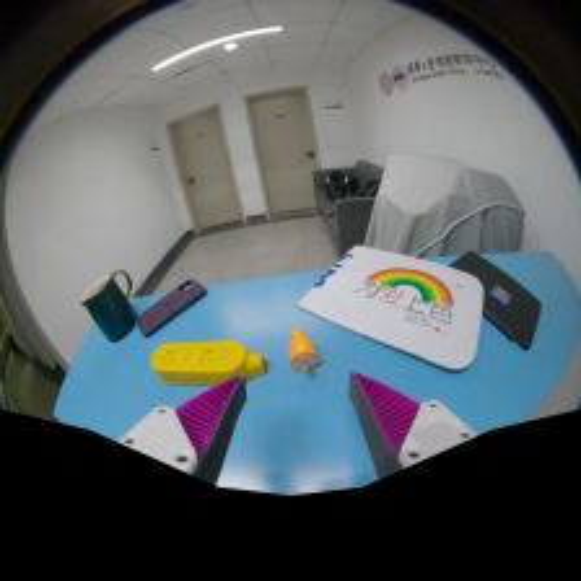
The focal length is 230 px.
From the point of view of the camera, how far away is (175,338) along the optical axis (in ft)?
1.17

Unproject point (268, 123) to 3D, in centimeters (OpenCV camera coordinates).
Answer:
(-33.1, -244.4, 265.2)

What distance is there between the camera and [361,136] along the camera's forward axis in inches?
100.48

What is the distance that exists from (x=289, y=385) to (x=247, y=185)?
10.993 ft

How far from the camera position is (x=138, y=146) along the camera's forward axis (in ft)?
6.63

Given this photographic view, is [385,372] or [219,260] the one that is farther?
[219,260]

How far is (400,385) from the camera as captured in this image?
234 millimetres

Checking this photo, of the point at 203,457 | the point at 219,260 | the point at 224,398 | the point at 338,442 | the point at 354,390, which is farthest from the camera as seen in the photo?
the point at 219,260

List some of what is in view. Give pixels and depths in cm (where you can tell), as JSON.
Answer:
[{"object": "blue table", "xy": [105, 390]}, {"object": "dark teal cup", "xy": [110, 304], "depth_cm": 34.2}, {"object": "white board", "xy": [403, 312], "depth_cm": 31.2}, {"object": "charger", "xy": [304, 348], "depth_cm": 25.8}]

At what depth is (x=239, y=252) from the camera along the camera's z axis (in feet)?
8.49

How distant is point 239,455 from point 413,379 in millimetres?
222

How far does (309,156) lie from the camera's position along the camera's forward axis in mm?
2976

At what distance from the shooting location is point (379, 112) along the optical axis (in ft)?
5.95

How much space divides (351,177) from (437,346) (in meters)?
2.49

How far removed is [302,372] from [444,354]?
189mm

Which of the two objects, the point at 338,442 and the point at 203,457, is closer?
the point at 203,457

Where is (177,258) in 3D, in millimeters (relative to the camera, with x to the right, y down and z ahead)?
(-1581, -444, 2873)

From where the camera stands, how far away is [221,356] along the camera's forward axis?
274mm
